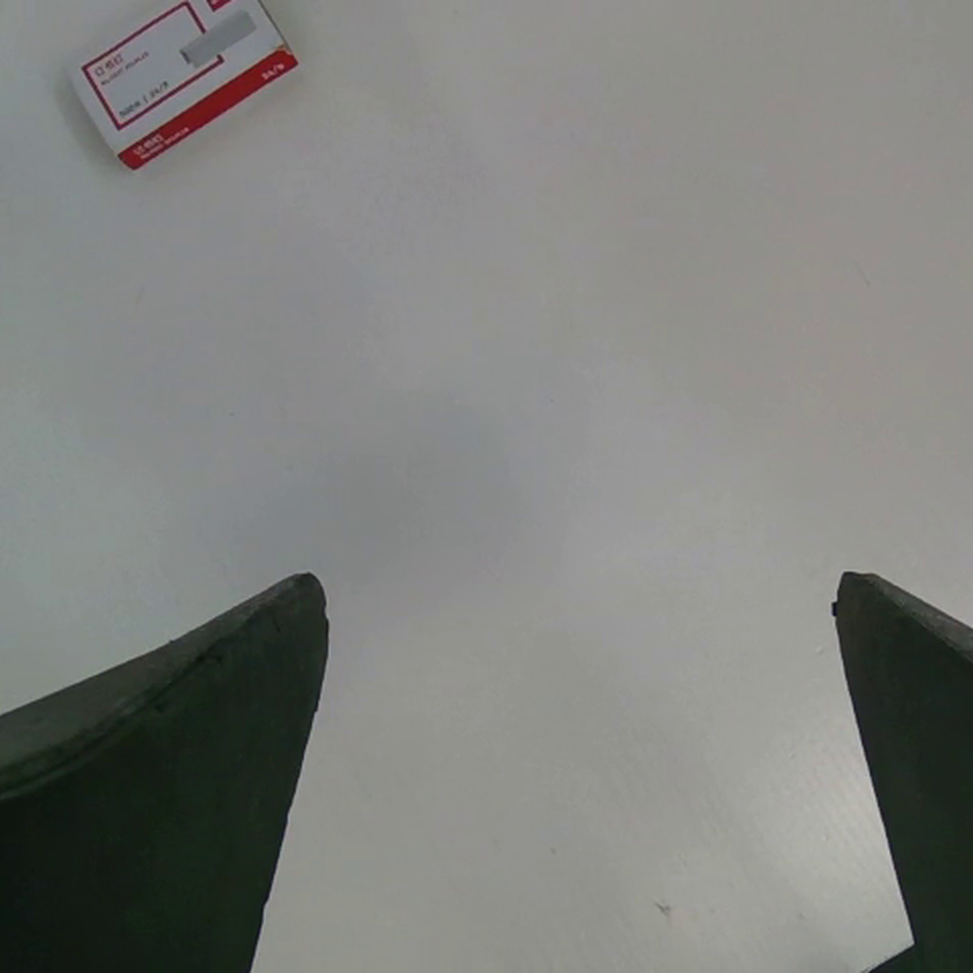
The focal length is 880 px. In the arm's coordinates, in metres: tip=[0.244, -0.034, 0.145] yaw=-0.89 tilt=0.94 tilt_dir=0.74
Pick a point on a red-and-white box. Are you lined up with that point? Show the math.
Red-and-white box: at (189, 61)
Spot straight below the gripper: (620, 568)
Gap right in the picture ≈ -0.142 m
Gap up in the picture ≈ 0.168 m
Picture right, in the arm's axes = (cos(yaw), sin(yaw)) = (cos(-0.89), sin(-0.89)) = (0.629, -0.777)
Picture up, in the arm's axes = (-sin(yaw), cos(yaw)) = (0.777, 0.629)
Move = gap right × picture right + gap up × picture up = -0.142 × (0.629, -0.777) + 0.168 × (0.777, 0.629) = (0.041, 0.216) m
New position = tip + move = (0.244, -0.034) + (0.041, 0.216) = (0.285, 0.182) m
Distance to move = √(0.041² + 0.216²) = 0.220 m
Lined up (within 0.02 m)? 0.220 ≥ 0.02, so no
